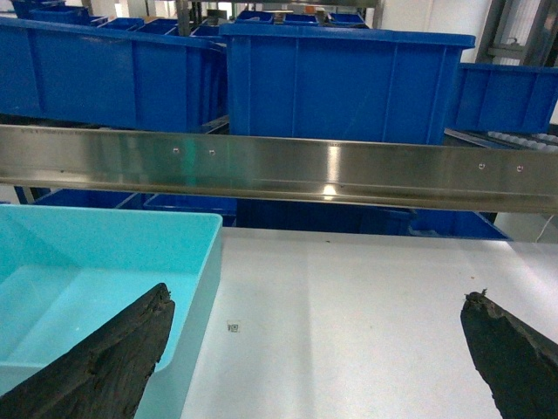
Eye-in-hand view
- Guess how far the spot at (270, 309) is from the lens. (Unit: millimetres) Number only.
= 462
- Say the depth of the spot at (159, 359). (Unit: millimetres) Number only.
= 97
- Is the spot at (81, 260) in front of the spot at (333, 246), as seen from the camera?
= Yes.
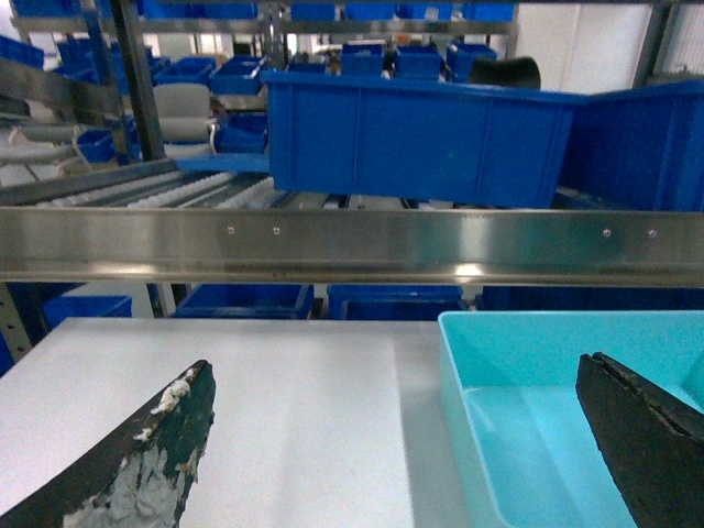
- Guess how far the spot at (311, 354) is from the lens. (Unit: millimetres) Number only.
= 568
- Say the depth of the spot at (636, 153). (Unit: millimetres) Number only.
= 606
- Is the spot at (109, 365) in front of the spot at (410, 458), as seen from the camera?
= No.
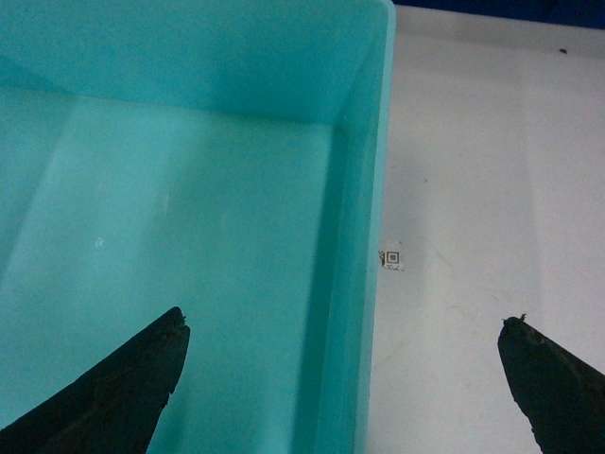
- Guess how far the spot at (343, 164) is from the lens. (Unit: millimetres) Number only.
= 260
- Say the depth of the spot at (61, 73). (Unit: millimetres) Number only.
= 262
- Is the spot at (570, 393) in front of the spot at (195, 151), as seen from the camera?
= Yes.
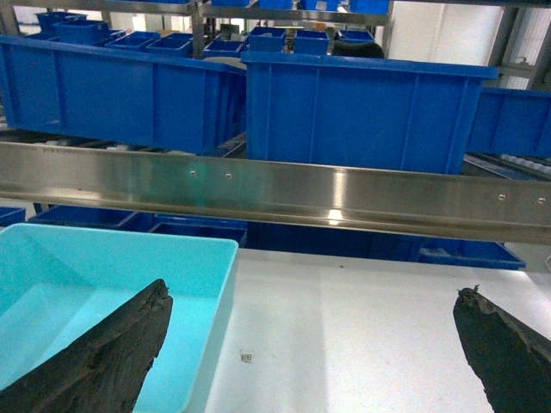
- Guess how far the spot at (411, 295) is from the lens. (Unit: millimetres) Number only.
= 537
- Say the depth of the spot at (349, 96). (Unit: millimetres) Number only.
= 489
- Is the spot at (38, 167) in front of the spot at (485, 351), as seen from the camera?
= No.
